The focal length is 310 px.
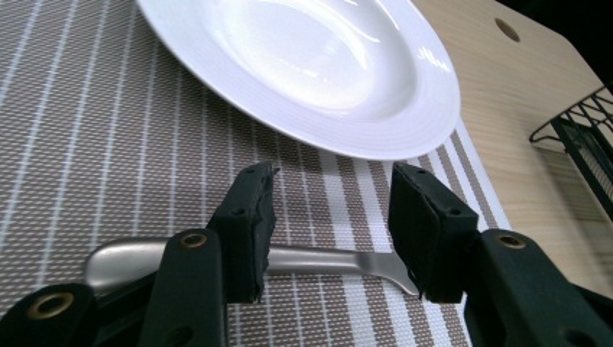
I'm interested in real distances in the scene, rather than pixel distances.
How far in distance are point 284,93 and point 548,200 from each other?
24.7cm

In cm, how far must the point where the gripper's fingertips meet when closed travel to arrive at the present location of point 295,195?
4.6

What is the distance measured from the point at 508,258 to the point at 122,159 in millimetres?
136

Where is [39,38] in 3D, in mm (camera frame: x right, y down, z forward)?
(-119, -61, 140)

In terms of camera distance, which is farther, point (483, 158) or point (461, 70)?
point (461, 70)

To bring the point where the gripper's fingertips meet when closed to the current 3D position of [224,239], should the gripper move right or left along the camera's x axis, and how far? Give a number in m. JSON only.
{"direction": "left", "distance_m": 0.029}

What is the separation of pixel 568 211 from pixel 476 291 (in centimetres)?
28.0

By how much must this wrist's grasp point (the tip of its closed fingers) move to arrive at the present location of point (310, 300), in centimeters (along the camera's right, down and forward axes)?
(-0.8, 4.7, 2.2)

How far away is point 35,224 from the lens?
106 millimetres

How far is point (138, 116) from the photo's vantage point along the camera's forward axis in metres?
0.142

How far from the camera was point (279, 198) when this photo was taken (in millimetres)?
153

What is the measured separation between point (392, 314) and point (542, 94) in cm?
39.0

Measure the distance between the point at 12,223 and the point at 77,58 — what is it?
7.9 cm

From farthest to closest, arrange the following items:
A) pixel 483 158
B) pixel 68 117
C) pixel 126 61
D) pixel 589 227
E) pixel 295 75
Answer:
pixel 589 227 → pixel 483 158 → pixel 295 75 → pixel 126 61 → pixel 68 117

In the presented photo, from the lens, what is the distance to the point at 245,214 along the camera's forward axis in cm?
7.3

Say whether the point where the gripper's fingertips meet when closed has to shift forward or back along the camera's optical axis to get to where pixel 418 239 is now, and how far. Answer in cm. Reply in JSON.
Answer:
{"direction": "back", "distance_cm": 3.0}

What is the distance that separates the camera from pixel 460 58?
0.333m

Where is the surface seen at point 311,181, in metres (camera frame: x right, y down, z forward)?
(0.003, 0.004, 0.167)

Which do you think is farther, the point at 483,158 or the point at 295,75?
the point at 483,158

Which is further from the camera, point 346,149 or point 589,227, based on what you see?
point 589,227

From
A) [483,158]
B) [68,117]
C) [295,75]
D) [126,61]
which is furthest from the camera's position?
[483,158]

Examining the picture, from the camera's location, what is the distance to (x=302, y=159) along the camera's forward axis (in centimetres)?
17.1

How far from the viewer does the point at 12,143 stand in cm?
11.5

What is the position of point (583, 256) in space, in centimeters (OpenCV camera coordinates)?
(22.1, 6.6, 24.9)

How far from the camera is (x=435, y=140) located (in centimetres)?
17.2

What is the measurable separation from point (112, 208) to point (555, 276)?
5.32 inches

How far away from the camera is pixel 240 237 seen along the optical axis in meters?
0.074
